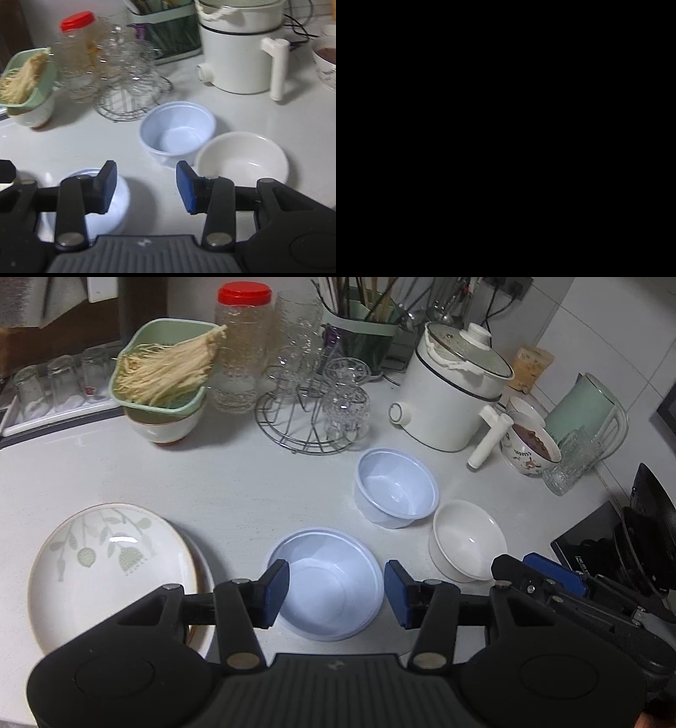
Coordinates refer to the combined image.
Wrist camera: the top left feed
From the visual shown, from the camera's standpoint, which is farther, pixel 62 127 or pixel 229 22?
pixel 62 127

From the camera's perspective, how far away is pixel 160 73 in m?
0.591

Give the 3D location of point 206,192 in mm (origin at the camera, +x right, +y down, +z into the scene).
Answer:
(15, 22, 98)

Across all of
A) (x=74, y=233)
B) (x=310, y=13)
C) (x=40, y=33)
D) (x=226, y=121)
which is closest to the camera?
(x=74, y=233)

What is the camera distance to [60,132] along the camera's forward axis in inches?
19.11

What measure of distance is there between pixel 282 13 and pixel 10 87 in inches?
21.97

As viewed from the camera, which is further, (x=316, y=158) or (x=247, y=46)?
(x=247, y=46)

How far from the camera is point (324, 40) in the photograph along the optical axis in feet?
1.536

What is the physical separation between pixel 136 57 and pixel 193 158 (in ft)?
0.642

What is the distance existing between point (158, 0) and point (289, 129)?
0.417m

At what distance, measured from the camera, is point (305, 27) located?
0.681m

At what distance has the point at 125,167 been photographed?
397mm

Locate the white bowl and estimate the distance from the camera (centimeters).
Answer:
[242, 159], 35.9 centimeters

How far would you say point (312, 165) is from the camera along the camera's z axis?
0.337 metres

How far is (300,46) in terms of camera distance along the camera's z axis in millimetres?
595

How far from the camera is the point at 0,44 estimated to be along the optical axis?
0.492 metres

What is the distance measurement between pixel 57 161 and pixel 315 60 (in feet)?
1.759

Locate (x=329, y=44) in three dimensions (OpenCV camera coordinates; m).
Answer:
(0.381, -0.196, 0.470)
